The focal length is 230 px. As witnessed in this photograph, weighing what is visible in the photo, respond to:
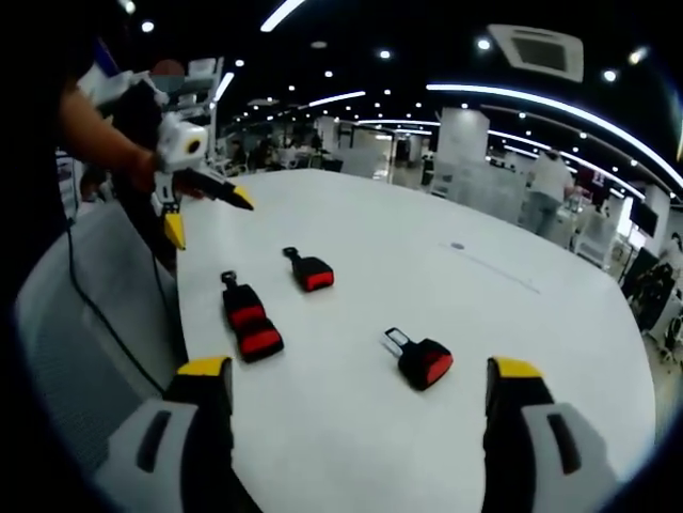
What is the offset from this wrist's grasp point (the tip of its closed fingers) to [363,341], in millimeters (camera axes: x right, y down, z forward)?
(14, 35, 140)

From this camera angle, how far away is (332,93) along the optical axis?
459.7cm

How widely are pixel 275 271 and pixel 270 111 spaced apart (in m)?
6.431

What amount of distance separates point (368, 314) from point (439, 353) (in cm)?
11.9

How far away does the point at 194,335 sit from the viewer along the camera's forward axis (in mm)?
235

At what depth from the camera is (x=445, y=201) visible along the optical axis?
1.094 metres

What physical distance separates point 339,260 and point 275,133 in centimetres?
623.3

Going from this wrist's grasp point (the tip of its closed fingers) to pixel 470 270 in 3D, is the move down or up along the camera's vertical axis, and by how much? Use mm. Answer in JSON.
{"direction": "up", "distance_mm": 43}

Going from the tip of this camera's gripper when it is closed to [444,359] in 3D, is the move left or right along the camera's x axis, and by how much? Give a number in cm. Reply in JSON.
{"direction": "right", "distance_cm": 9.8}

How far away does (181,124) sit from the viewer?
202 mm

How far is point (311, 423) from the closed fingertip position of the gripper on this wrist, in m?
0.102

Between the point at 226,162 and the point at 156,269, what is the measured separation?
16.455ft

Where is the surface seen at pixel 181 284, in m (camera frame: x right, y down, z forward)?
(-0.297, 0.040, 0.321)

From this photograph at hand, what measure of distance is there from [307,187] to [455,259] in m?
0.830

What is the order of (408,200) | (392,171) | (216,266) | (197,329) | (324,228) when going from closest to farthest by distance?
1. (197,329)
2. (216,266)
3. (324,228)
4. (408,200)
5. (392,171)

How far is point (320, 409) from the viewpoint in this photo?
0.181 m

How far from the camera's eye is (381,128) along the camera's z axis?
215.67 inches

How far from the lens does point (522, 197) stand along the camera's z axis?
0.932 meters

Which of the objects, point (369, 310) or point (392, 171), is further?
point (392, 171)

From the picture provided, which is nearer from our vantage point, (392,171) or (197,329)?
(197,329)

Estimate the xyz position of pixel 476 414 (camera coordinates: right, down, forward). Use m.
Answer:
(0.135, 0.160, 0.169)

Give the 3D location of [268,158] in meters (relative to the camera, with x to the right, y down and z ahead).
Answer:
(-1.966, -2.540, 4.870)

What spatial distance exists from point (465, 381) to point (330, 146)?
6.499 m

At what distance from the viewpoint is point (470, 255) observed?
1.685ft

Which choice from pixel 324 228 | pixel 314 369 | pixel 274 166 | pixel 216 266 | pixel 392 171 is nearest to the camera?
pixel 314 369

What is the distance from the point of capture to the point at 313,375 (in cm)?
21.5
